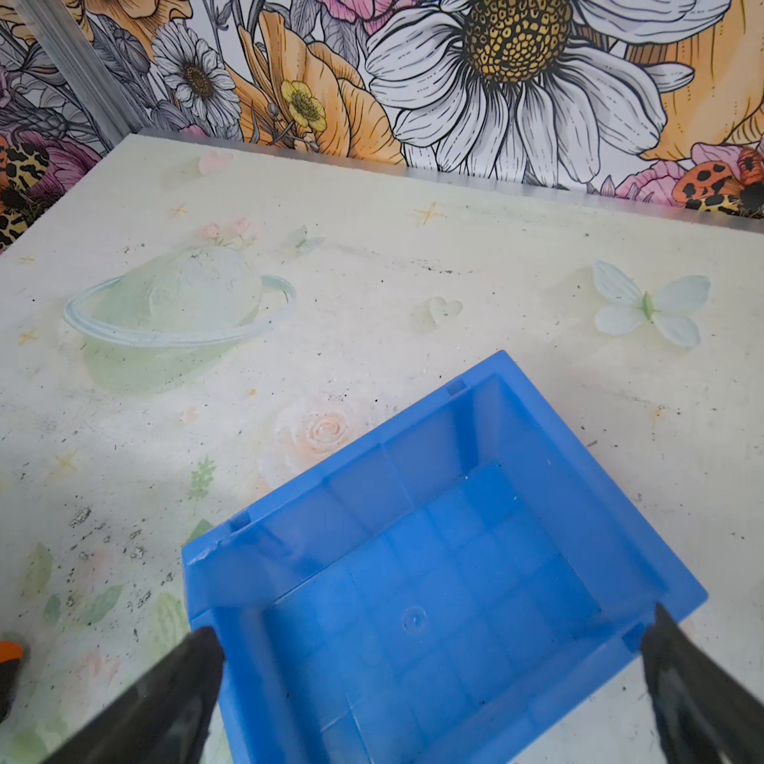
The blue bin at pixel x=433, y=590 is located 8.7 in from the end effector's fingertips.
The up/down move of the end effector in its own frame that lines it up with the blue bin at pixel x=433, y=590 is 6.3 in down.
